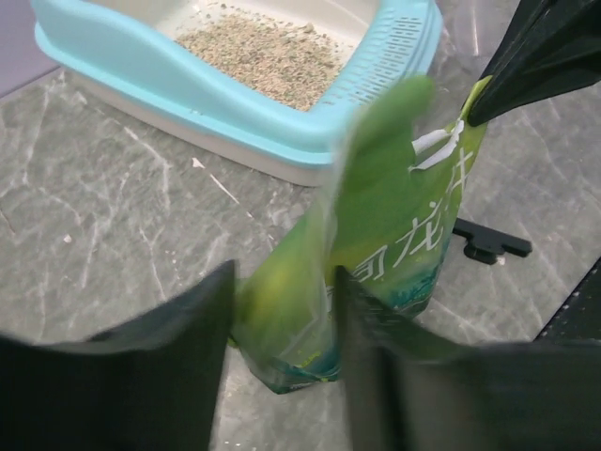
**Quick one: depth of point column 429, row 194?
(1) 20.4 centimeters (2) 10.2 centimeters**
(1) 20.4 centimeters

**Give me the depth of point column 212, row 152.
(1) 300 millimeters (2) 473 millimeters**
(2) 473 millimeters

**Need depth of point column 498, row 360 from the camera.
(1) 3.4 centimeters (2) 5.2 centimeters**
(1) 3.4 centimeters

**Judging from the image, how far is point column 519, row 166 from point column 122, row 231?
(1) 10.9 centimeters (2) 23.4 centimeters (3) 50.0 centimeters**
(3) 50.0 centimeters

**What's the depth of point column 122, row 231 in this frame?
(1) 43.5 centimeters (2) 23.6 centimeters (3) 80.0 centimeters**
(1) 43.5 centimeters

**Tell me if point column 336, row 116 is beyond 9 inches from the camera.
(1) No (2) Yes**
(2) Yes

